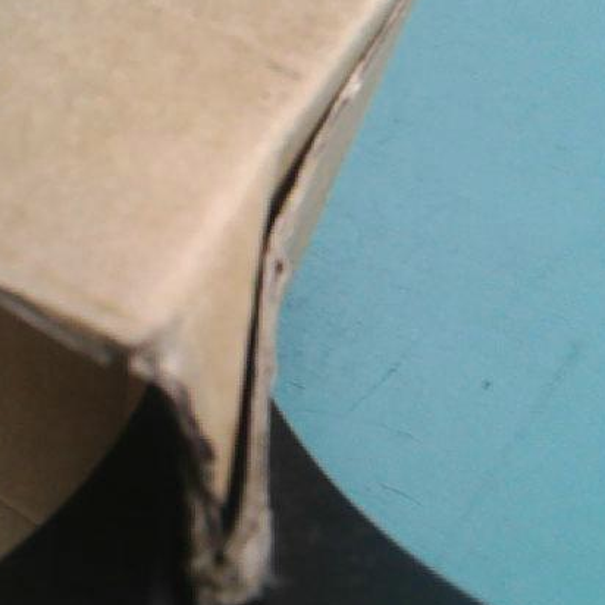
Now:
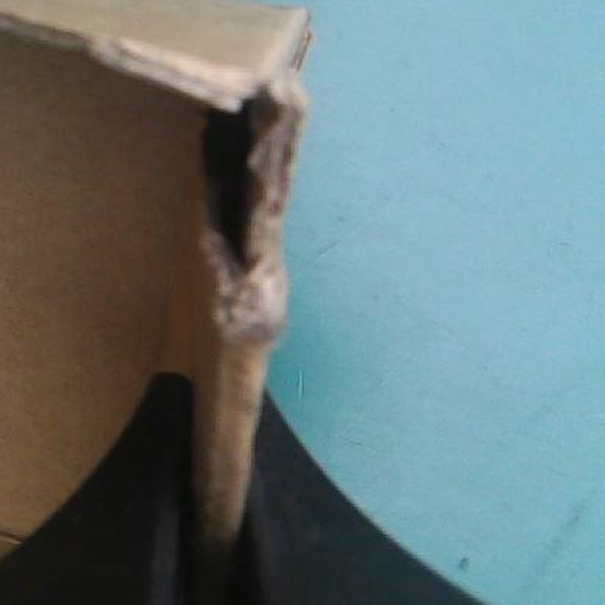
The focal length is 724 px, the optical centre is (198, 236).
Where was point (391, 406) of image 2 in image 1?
[431, 259]
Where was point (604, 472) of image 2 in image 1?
[596, 318]
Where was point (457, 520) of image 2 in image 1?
[482, 349]
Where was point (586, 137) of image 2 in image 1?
[577, 73]
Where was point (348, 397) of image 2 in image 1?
[398, 250]
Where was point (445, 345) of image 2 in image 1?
[473, 216]
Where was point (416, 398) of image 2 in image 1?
[451, 254]
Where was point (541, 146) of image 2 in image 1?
[544, 77]
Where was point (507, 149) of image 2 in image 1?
[519, 77]
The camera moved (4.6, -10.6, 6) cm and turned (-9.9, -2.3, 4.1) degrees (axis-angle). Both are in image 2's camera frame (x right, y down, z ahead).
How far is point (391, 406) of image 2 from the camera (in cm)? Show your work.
Same point in image 1: (431, 259)
Lens distortion: small
Corrected for the turn = (431, 259) rotated by (9.9, 2.3, -4.1) degrees = (463, 114)
Disparity in y = 114 - 406 = -292 px
Pixels from centre = 114 - 236 = -122 px
Depth = (focal length × move down - pixels from centre × move ahead) / disparity = (724 × (-10.6) - (-122) × 6) / (-292) = (-7674.4 - (-732)) / (-292) = -6942.4 / (-292) = 23.8 cm
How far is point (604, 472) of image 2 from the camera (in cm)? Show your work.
Same point in image 1: (596, 318)
Lens distortion: small
Corrected for the turn = (596, 318) rotated by (9.9, 2.3, -4.1) degrees = (635, 163)
Disparity in y = 163 - 472 = -309 px
Pixels from centre = 163 - 236 = -73 px
Depth = (focal length × move down - pixels from centre × move ahead) / disparity = (724 × (-10.6) - (-73) × 6) / (-309) = (-7674.4 - (-438)) / (-309) = -7236.4 / (-309) = 23.4 cm
